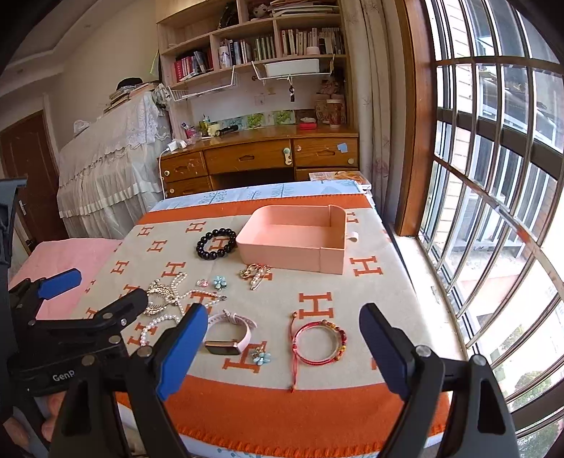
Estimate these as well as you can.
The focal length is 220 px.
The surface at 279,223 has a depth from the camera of forty-seven centimetres.
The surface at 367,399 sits seventeen centimetres from the camera.
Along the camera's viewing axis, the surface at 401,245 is ninety-one centimetres out.
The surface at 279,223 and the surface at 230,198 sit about twenty-three centimetres from each other.
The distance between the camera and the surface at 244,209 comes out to fifty-five centimetres.
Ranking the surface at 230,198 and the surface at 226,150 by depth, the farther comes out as the surface at 226,150.
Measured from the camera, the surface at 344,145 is one hundred three centimetres away.
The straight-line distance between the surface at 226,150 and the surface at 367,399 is one hundred twenty-one centimetres.
